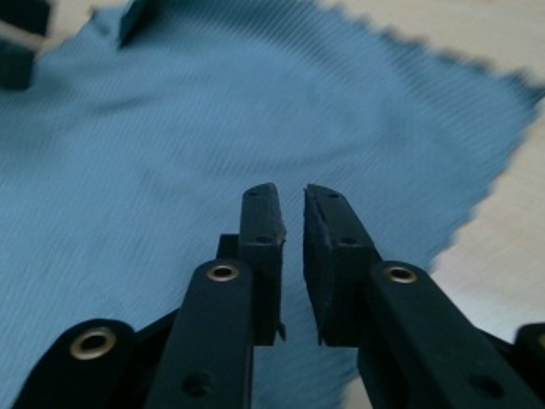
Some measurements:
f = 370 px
The point at (179, 350) has a depth from the camera of 5.3 cm.
From the viewpoint of this photo, the cloth located at (157, 144) is 16.6 cm away.
Of the two, the point at (373, 181) and the point at (4, 116), the farther is the point at (4, 116).
The cloth located at (157, 144) and the point at (19, 155) sit about 6.7 cm from each other.
The actual distance between the point at (48, 299) and the point at (373, 181) is close to 12.9 cm.
